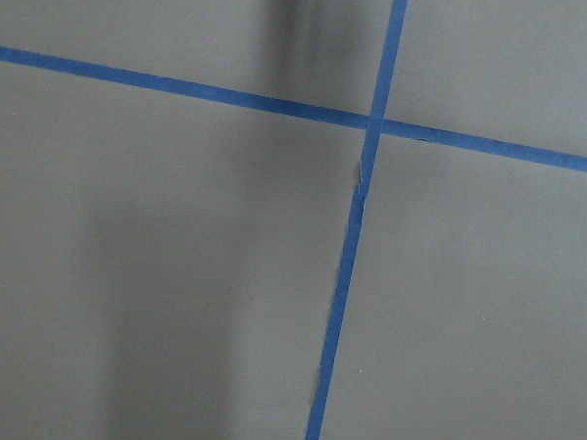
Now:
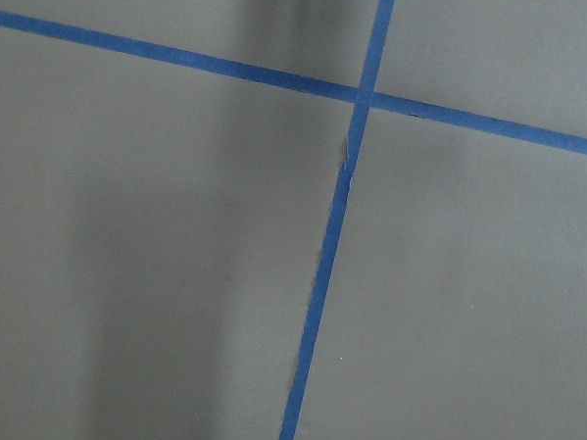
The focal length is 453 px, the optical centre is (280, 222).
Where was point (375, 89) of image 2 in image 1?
[385, 116]
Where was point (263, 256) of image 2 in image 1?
[283, 275]
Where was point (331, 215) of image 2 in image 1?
[347, 235]
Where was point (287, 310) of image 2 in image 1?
[307, 326]
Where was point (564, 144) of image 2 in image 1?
[565, 163]
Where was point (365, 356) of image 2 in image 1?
[382, 368]
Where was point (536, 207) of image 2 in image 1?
[540, 223]
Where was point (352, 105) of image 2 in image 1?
[364, 131]
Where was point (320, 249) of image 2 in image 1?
[338, 267]
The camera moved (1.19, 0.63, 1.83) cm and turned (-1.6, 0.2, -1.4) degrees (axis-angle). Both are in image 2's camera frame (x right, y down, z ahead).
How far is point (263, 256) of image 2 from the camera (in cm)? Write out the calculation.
In image 1: (283, 275)
Lens distortion: small
With the camera's turn undone = (283, 275) rotated by (1.6, -0.2, 1.4) degrees = (280, 262)
Parallax in x = 280 − 263 = 17 px
Pixels from centre = 280 − 280 = 0 px
Depth = (focal length × move right − pixels from centre × move ahead) / parallax = (453 × 1.19 − 0 × 1.83) / 17 = (539.07 − 0) / 17 = 539.07 / 17 = 31.7 cm
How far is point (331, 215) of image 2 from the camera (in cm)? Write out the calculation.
In image 1: (347, 235)
Lens distortion: small
With the camera's turn undone = (347, 235) rotated by (1.6, -0.2, 1.4) degrees = (345, 224)
Parallax in x = 345 − 331 = 14 px
Pixels from centre = 345 − 280 = 65 px
Depth = (focal length × move right − pixels from centre × move ahead) / parallax = (453 × 1.19 − 65 × 1.83) / 14 = (539.07 − 118.95) / 14 = 420.12 / 14 = 30.0 cm
